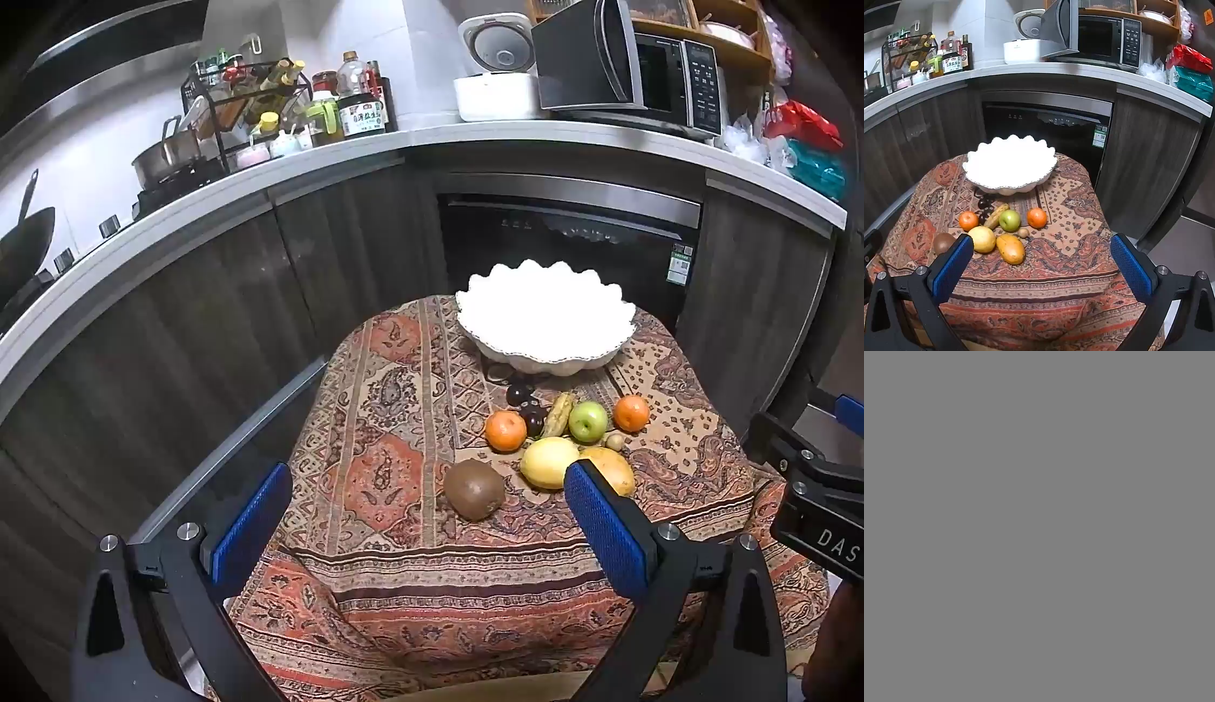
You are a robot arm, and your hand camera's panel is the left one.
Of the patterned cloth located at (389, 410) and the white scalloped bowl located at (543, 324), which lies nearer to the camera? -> patterned cloth
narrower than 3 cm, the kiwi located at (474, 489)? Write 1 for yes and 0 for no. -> 0
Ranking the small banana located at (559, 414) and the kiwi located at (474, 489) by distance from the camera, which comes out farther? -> small banana
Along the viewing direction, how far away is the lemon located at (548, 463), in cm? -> 30.4
